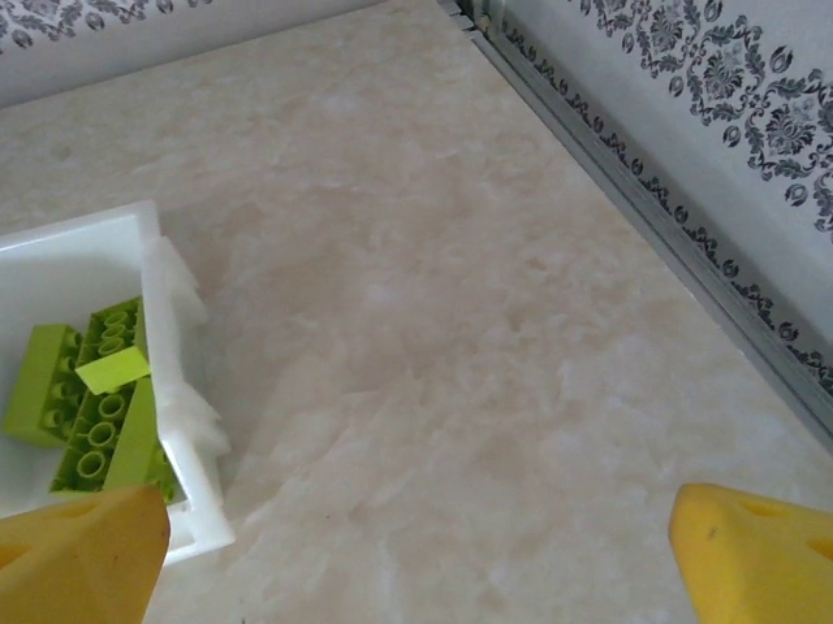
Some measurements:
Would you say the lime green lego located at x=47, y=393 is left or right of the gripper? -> Left.
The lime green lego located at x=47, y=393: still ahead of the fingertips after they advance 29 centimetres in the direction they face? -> No.
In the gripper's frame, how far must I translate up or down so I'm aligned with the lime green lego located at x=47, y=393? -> Down by 8.3 centimetres.
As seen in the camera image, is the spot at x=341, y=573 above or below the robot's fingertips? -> Below.
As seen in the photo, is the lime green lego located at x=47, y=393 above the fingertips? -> Yes.
